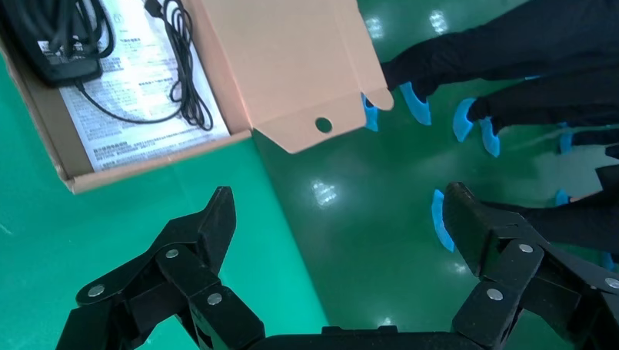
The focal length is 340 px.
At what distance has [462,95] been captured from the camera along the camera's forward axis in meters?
2.064

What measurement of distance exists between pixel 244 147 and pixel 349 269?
3.432 feet

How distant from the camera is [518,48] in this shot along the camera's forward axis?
1004 mm

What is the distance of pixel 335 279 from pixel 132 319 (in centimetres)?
128.5

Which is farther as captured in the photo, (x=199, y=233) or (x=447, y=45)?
(x=447, y=45)

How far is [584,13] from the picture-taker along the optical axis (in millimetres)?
878

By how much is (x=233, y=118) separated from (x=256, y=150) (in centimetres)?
5.6

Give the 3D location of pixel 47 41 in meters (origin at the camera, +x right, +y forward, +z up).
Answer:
(-0.242, 0.314, 0.124)

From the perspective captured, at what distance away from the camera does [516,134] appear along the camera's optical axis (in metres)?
2.394

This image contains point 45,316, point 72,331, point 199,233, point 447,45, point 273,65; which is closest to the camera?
point 72,331

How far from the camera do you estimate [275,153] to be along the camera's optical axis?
459 millimetres

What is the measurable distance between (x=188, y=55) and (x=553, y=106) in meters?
1.881

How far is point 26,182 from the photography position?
30.6cm

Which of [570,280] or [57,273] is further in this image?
[57,273]

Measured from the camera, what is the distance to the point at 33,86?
321mm

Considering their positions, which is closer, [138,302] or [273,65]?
[138,302]

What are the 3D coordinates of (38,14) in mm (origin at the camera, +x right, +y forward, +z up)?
(-246, 308, 146)

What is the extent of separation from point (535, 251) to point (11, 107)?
40.8 centimetres

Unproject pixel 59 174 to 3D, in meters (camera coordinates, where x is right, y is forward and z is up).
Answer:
(-0.222, 0.301, 0.000)

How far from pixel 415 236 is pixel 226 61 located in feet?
4.728

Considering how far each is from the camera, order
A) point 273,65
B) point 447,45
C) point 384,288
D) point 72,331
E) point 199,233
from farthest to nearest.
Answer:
point 384,288, point 447,45, point 273,65, point 199,233, point 72,331

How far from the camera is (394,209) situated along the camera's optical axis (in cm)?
155.6

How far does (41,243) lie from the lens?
304mm
